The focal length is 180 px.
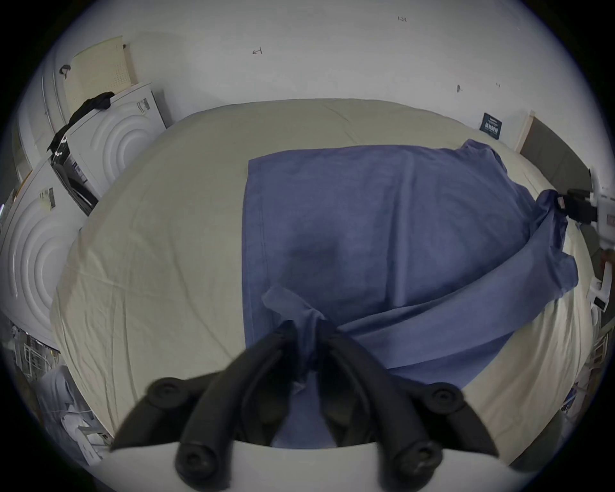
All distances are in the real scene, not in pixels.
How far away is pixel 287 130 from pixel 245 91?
65.3cm

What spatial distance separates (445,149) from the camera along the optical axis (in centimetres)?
29.7

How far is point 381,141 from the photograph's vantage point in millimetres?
308

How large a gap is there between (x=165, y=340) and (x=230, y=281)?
9.9cm

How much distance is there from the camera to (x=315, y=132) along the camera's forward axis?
1.107 ft

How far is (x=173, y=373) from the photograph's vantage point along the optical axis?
11.3 centimetres

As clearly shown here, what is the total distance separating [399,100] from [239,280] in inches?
38.94

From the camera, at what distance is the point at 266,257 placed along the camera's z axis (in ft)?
0.58

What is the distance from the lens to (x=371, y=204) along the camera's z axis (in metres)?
0.21

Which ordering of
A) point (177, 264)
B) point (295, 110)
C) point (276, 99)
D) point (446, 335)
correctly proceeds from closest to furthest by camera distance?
point (446, 335) < point (177, 264) < point (295, 110) < point (276, 99)

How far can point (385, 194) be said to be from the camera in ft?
0.70

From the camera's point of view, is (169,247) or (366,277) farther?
(169,247)

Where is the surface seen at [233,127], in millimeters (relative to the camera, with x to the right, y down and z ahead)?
(-208, -336, 411)

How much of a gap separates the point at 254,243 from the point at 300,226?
0.05m

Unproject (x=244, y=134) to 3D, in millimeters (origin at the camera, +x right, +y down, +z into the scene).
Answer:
(-152, -267, 362)

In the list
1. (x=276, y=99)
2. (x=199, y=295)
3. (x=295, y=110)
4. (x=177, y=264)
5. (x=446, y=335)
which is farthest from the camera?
(x=276, y=99)

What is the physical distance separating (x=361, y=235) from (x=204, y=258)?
0.564 feet

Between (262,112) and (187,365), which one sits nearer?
(187,365)

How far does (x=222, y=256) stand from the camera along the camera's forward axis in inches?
7.08

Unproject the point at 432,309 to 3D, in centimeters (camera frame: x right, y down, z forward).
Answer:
(11.0, 5.5, 13.1)

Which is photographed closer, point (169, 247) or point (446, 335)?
point (446, 335)

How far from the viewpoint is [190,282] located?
6.47 inches

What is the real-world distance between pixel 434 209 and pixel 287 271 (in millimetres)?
199
